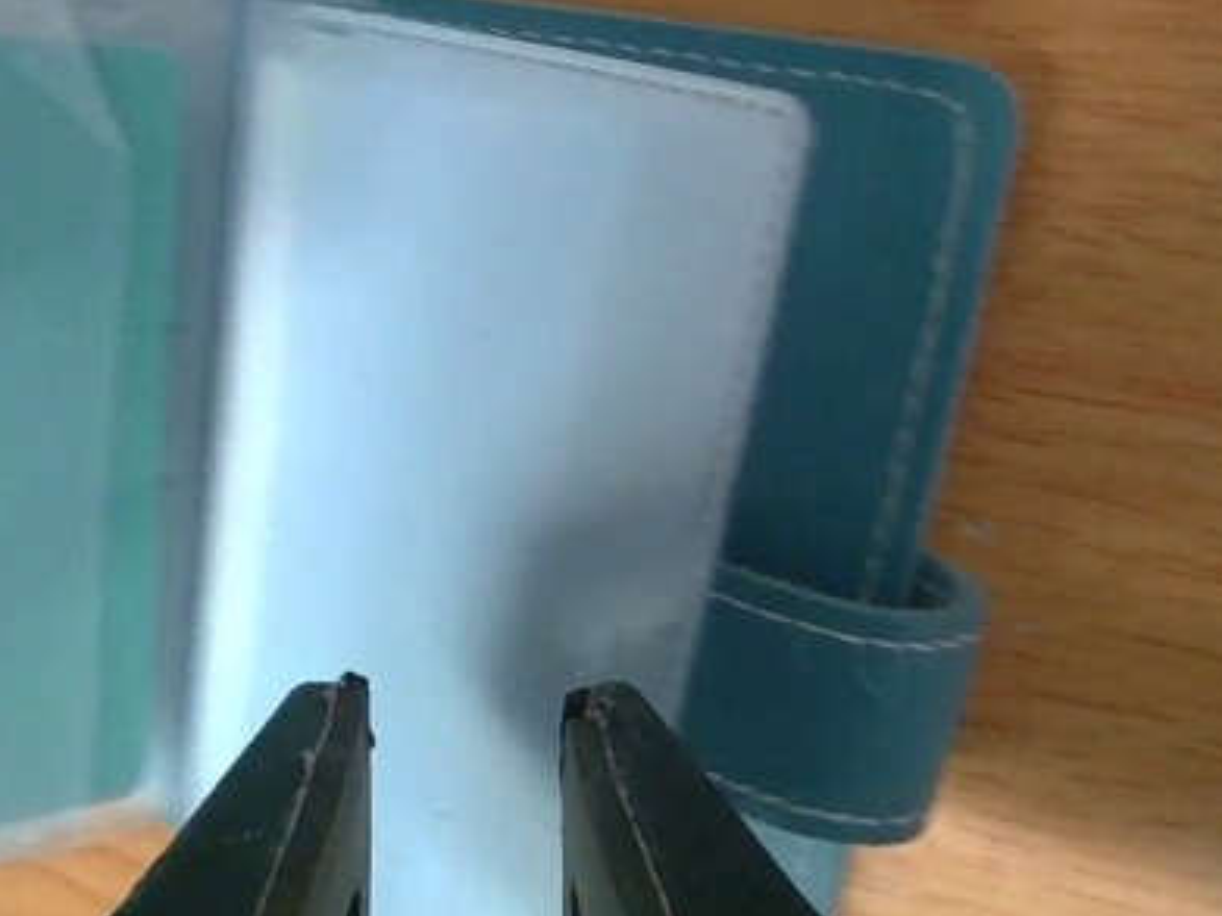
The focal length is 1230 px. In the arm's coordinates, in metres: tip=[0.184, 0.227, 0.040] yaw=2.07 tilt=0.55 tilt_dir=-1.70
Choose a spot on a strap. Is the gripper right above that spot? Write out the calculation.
Strap: pixel (879, 679)
Spot straight below the gripper: (527, 688)
Offset right in the picture ≈ 0.028 m
Offset up in the picture ≈ 0.005 m
Picture right, in the arm's axes = (cos(yaw), sin(yaw)) = (cos(2.07), sin(2.07)) = (-0.479, 0.878)
Picture up, in the arm's axes = (-sin(yaw), cos(yaw)) = (-0.878, -0.479)
Move = offset right × picture right + offset up × picture up = 0.028 × (-0.479, 0.878) + 0.005 × (-0.878, -0.479) = (-0.018, 0.022) m
Goal = tip + move = (0.184, 0.227) + (-0.018, 0.022) = (0.166, 0.249) m
Distance to move = √((-0.018)² + 0.022²) = 0.028 m
Lined up (within 0.02 m)? 0.028 ≥ 0.02, so no
